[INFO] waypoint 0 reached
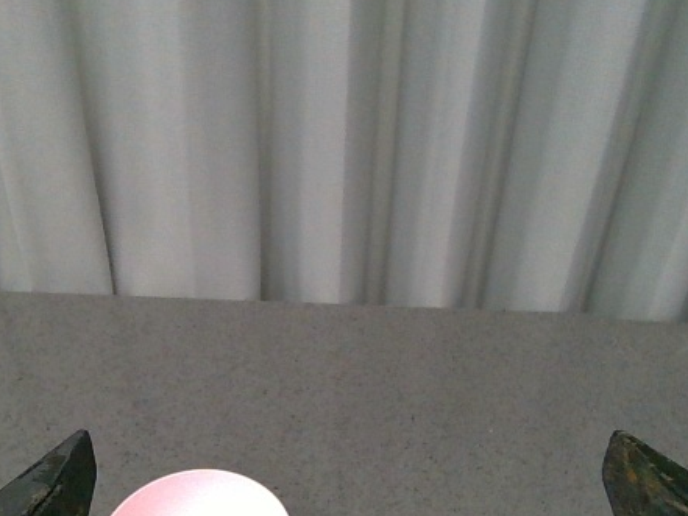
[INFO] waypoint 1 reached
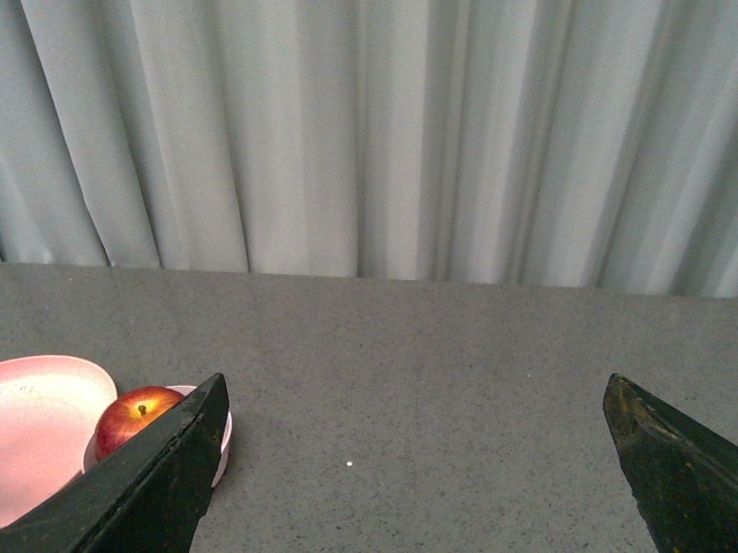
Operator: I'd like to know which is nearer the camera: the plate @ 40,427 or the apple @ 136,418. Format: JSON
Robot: {"value": "apple"}
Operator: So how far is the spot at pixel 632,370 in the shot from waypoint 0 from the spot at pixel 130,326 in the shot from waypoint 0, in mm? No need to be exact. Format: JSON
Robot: {"value_mm": 518}
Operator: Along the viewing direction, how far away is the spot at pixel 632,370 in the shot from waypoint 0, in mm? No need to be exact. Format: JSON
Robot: {"value_mm": 634}
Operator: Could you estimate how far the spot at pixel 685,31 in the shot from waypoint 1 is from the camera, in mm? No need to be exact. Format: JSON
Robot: {"value_mm": 561}
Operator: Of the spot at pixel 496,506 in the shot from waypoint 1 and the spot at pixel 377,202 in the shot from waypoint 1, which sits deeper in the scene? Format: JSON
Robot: {"value": "spot at pixel 377,202 in the shot from waypoint 1"}
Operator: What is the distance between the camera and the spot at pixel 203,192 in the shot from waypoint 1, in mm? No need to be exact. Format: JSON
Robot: {"value_mm": 651}
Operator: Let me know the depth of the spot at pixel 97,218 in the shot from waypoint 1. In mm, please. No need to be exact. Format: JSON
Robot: {"value_mm": 682}
